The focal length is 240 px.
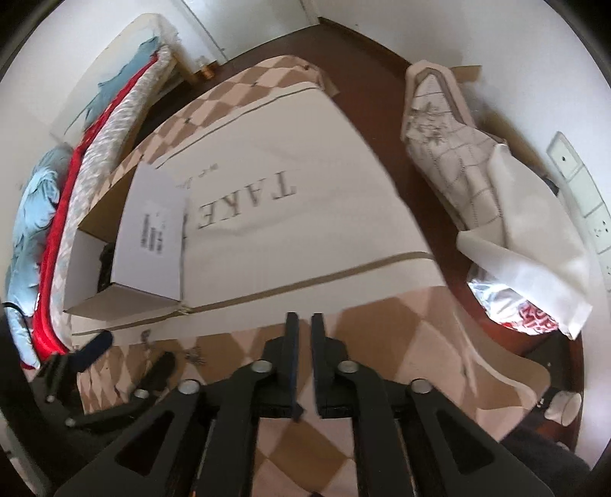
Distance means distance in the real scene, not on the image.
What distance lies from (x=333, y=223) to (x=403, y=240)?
51 millimetres

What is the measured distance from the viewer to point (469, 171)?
36.1 cm

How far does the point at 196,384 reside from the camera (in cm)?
6.3

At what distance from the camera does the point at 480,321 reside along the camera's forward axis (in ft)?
1.525

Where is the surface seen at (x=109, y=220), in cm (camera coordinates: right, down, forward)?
(-24.6, -5.1, 22.1)

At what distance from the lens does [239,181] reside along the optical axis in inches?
8.21

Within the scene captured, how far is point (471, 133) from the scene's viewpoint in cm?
40.7

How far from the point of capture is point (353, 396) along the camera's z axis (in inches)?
2.61

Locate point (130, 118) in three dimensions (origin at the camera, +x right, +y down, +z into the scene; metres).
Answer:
(-0.726, -0.595, 0.652)

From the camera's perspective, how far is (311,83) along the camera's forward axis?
0.231 m

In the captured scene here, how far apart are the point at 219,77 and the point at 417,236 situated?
1.982 meters

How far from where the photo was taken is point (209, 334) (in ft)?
0.561

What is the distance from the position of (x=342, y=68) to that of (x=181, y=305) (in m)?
1.310

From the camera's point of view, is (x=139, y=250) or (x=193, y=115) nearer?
(x=139, y=250)

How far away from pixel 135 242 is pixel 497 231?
52.8 centimetres

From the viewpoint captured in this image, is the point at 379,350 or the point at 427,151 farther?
the point at 427,151

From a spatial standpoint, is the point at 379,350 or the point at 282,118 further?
the point at 282,118
